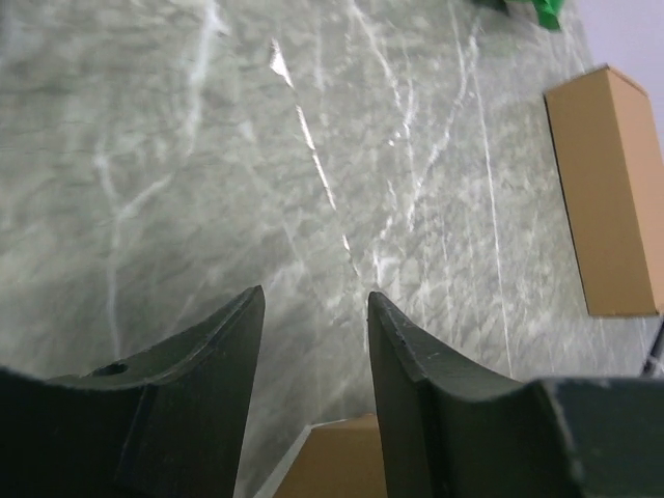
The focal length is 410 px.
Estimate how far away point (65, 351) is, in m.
0.14
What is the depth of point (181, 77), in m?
0.19
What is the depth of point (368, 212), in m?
0.25
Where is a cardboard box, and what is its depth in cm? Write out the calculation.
Position in the image: (600, 113)
Edges: (592, 72), (640, 314)
Apparent size = √((640 − 592)² + (314 − 72)²) = 247 px
Physical size ≈ 25.5 cm
Depth = focal length × physical size / apparent size = 410 × 25.5 / 247 = 42.3 cm
